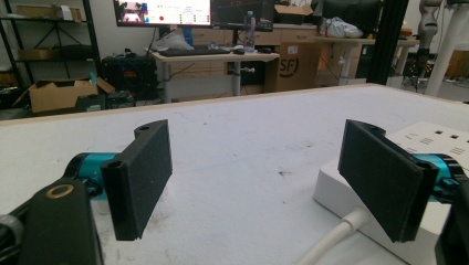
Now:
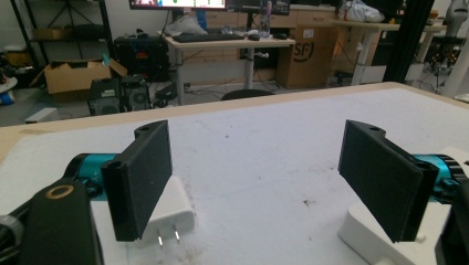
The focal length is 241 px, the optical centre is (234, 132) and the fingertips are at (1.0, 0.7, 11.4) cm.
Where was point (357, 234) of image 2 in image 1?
[330, 192]
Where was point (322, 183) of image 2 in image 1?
[299, 158]
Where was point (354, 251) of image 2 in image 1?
[327, 209]
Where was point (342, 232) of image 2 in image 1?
[316, 195]
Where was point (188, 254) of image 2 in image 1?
[154, 218]
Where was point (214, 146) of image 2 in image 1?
[190, 131]
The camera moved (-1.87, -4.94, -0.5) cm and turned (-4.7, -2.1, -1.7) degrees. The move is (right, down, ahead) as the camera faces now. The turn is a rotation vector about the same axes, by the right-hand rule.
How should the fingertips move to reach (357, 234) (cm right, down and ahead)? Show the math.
In image 1: (330, 192)
Lens distortion: small
Corrected for the turn = (330, 192) rotated by (4.7, 2.1, 1.7) degrees = (337, 175)
Parallax in y = 175 − 234 = -59 px
Pixels from centre = 175 − 132 = 43 px
Depth = (focal length × move down − pixels from centre × move ahead) ÷ parallax = (241 × (-4.94) − 43 × (-0.5)) ÷ (-59) = (-1190.54 − (-21.5)) ÷ (-59) = -1169.04 ÷ (-59) = 19.8 cm
Right of the camera ≈ 10.2 cm
Down from the camera ≈ 8.5 cm
Offset = (right, down, depth) − fingertips = (10.2, 8.5, 19.8) − (1.0, 0.7, 11.4) = (9.2, 7.8, 8.4) cm
Between the fingers? no
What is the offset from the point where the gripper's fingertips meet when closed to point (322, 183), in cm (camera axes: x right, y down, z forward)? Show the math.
In image 1: (299, 158)
Lens distortion: small
Corrected for the turn = (299, 158) rotated by (4.7, 2.1, 1.7) degrees = (308, 140)
Parallax in y = 140 − 183 = -43 px
Pixels from centre = 140 − 132 = 8 px
Depth = (focal length × move down − pixels from centre × move ahead) ÷ parallax = (241 × (-4.94) − 8 × (-0.5)) ÷ (-43) = (-1190.54 − (-4)) ÷ (-43) = -1186.54 ÷ (-43) = 27.6 cm
Right of the camera = (x − centre x) × depth ÷ focal length = (322 − 234) × 27.6 ÷ 241 = 10.1 cm
Down from the camera = (y − centre y) × depth ÷ focal length = (183 − 132) × 27.6 ÷ 241 = 5.8 cm
Offset = (right, down, depth) − fingertips = (10.1, 5.8, 27.6) − (1.0, 0.7, 11.4) = (9.1, 5.1, 16.2) cm
Between the fingers? no
